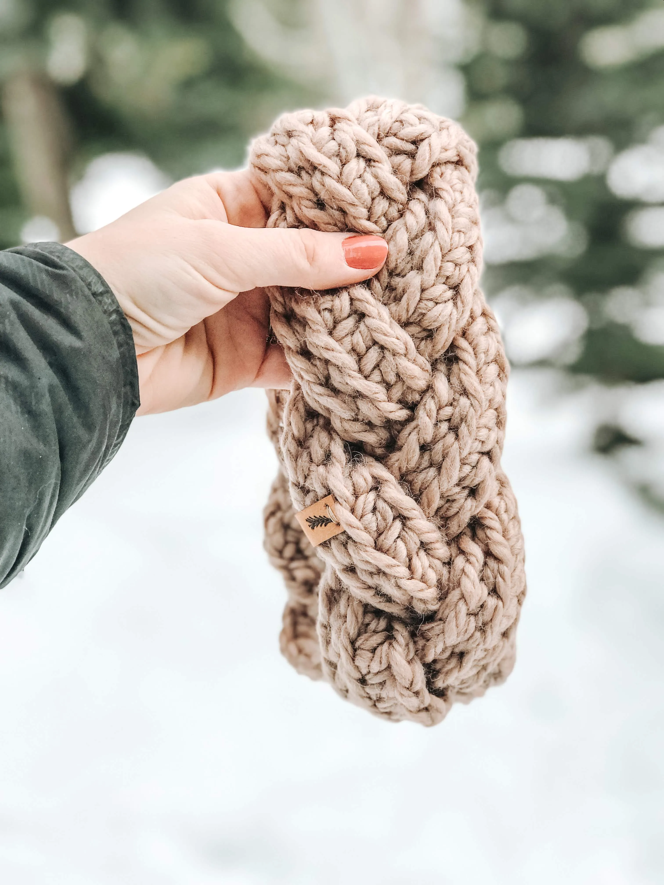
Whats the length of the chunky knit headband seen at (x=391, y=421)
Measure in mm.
220 millimetres.

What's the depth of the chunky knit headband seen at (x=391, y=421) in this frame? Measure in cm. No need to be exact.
36 centimetres.

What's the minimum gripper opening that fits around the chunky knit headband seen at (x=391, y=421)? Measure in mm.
82 millimetres.

